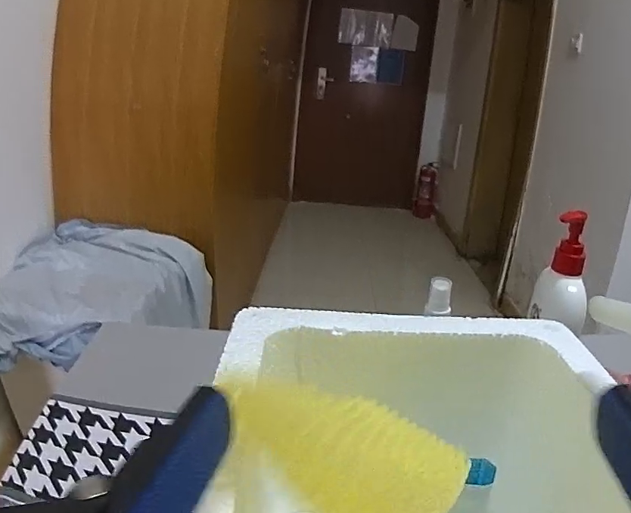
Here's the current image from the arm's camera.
1. What depth would a depth sensor at the camera report for the spot at pixel 371,5?
~3.36 m
2. the camera and the spot at pixel 575,228 less than 0.1 m apart? Return a boolean.
false
3. Does the camera see the spot at pixel 514,303 at a greater distance than the spot at pixel 492,81? Return a boolean.
false
4. Find the distance between the spot at pixel 274,127 and the camera.
~2.55 m
5. Report the point-to-point distance between the spot at pixel 437,76 and the spot at pixel 413,94.
~0.26 m
6. is the spot at pixel 413,94 further away than 8 m from cam
Return a boolean.
false
7. Distance between the spot at pixel 274,127 and the spot at pixel 575,228 please
~2.37 m
